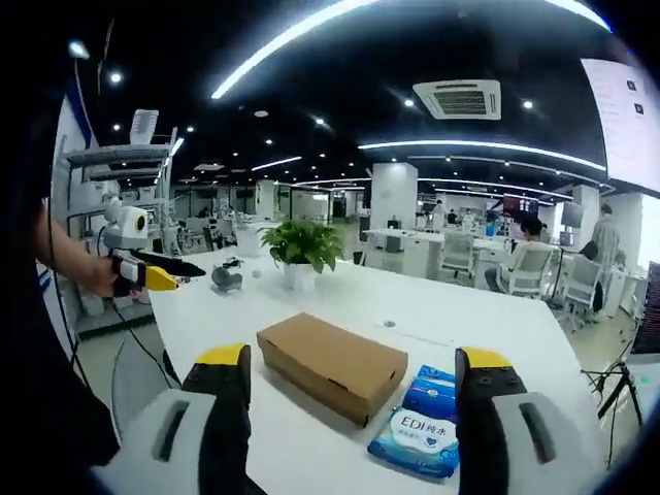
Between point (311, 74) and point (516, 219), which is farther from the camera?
point (516, 219)

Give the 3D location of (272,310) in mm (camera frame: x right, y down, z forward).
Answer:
(-268, 213, 735)

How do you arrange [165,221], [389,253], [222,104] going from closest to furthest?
[165,221]
[222,104]
[389,253]

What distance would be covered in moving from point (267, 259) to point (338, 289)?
0.721 m

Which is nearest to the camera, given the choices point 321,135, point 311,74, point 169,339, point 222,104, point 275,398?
point 275,398

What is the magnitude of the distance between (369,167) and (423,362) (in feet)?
20.438

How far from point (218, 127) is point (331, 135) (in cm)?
226.6

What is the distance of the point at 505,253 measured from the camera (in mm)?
2481

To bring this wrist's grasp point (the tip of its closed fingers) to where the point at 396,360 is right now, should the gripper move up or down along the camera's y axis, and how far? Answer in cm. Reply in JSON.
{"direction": "down", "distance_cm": 15.3}

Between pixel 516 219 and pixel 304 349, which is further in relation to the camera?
pixel 516 219

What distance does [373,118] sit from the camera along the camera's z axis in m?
3.089

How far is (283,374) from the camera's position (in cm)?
41.2

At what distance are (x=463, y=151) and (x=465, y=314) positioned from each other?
488.3 cm

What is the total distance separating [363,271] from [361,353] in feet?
2.947

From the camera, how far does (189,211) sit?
5.315 meters

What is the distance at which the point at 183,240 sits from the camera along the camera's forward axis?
462.2cm

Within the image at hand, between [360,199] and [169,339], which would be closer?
[169,339]

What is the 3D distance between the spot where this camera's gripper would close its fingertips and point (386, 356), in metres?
0.304

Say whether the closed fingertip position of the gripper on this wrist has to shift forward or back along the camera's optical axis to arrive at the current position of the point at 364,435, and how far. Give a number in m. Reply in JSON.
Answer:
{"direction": "forward", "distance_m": 0.148}

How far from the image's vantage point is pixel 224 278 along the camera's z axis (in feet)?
2.770

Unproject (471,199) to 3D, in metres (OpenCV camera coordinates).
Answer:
(3.761, -1.582, 5.655)

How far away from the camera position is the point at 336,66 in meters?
1.754

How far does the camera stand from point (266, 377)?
40.5cm

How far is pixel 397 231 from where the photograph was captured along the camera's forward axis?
13.129 feet

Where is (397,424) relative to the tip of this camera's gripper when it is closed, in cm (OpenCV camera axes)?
(6.7, 21.1, 12.3)

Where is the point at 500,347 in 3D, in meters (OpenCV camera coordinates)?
(0.474, 0.293, 0.500)

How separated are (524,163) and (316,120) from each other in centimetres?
495.6
